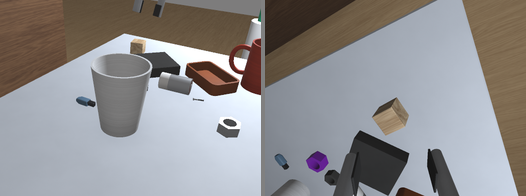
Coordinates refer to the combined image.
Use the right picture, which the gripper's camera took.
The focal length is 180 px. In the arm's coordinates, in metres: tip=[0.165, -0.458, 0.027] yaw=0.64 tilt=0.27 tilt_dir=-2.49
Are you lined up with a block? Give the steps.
Block: at (391, 117)
Spot straight below the gripper: (410, 111)
Gap right in the picture ~ -0.020 m
Gap up in the picture ~ 0.006 m, after correcting for the viewing angle (in raw pixels, the point is below the landing spot)
Picture right, in the arm's axes = (cos(yaw), sin(yaw)) = (cos(0.64), sin(0.64)) = (0.802, 0.597)
Picture up, in the arm's axes = (-sin(yaw), cos(yaw)) = (-0.597, 0.802)
Move = gap right * picture right + gap up * picture up = -0.020 * (0.802, 0.597) + 0.006 * (-0.597, 0.802) = (-0.020, -0.007) m
Target = tip + move = (0.165, -0.458) + (-0.020, -0.007) = (0.145, -0.465) m
Distance to move = sqrt((-0.020)**2 + (-0.007)**2) = 0.021 m
Lined up (within 0.02 m)? 0.021 >= 0.02, so no
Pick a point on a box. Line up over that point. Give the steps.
Box: at (378, 162)
Spot straight below the gripper: (410, 111)
Gap right in the picture ~ -0.045 m
Gap up in the picture ~ -0.082 m
Picture right, in the arm's axes = (cos(yaw), sin(yaw)) = (cos(0.64), sin(0.64)) = (0.802, 0.597)
Picture up, in the arm's axes = (-sin(yaw), cos(yaw)) = (-0.597, 0.802)
Move = gap right * picture right + gap up * picture up = -0.045 * (0.802, 0.597) + (-0.082) * (-0.597, 0.802) = (0.013, -0.093) m
Target = tip + move = (0.165, -0.458) + (0.013, -0.093) = (0.178, -0.551) m
Distance to move = sqrt(0.013**2 + (-0.093)**2) = 0.094 m
Already lined up (within 0.02 m)? 0.094 >= 0.02, so no
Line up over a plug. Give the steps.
Plug: at (281, 161)
Spot straight below the gripper: (410, 111)
Gap right in the picture ~ -0.260 m
Gap up in the picture ~ -0.137 m
Picture right, in the arm's axes = (cos(yaw), sin(yaw)) = (cos(0.64), sin(0.64)) = (0.802, 0.597)
Picture up, in the arm's axes = (-sin(yaw), cos(yaw)) = (-0.597, 0.802)
Move = gap right * picture right + gap up * picture up = -0.260 * (0.802, 0.597) + (-0.137) * (-0.597, 0.802) = (-0.127, -0.265) m
Target = tip + move = (0.165, -0.458) + (-0.127, -0.265) = (0.038, -0.723) m
Distance to move = sqrt((-0.127)**2 + (-0.265)**2) = 0.294 m
Already lined up (within 0.02 m)? 0.294 >= 0.02, so no
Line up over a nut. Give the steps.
Nut: at (318, 159)
Spot straight below the gripper: (410, 111)
Gap right in the picture ~ -0.164 m
Gap up in the picture ~ -0.108 m
Picture right, in the arm's axes = (cos(yaw), sin(yaw)) = (cos(0.64), sin(0.64)) = (0.802, 0.597)
Picture up, in the arm's axes = (-sin(yaw), cos(yaw)) = (-0.597, 0.802)
Move = gap right * picture right + gap up * picture up = -0.164 * (0.802, 0.597) + (-0.108) * (-0.597, 0.802) = (-0.067, -0.185) m
Target = tip + move = (0.165, -0.458) + (-0.067, -0.185) = (0.098, -0.643) m
Distance to move = sqrt((-0.067)**2 + (-0.185)**2) = 0.197 m
Already lined up (within 0.02 m)? 0.197 >= 0.02, so no
